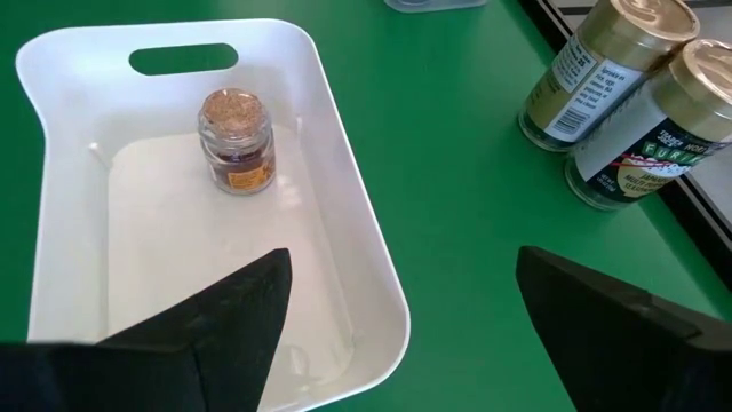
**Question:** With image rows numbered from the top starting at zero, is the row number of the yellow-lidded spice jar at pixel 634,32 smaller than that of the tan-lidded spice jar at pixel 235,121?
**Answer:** Yes.

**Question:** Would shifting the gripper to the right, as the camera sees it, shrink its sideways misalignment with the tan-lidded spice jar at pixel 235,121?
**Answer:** No.

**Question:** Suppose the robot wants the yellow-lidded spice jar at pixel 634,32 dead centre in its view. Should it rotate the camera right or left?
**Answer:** Right.

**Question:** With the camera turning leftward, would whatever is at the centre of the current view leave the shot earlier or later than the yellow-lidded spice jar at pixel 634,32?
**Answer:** Later.

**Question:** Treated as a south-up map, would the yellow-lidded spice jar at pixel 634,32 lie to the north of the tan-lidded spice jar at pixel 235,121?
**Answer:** No.

